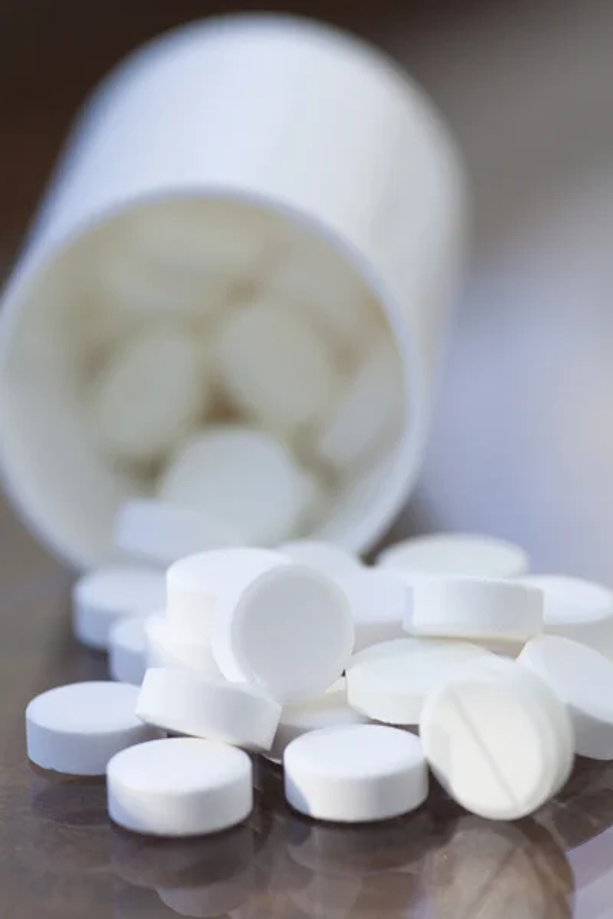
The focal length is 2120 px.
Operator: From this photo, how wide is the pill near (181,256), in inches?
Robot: 0.4 in.
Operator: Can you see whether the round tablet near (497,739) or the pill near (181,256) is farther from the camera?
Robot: The pill.
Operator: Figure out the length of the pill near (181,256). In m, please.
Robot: 0.016 m.
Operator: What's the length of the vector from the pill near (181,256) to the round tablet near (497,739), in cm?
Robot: 7.4 cm.
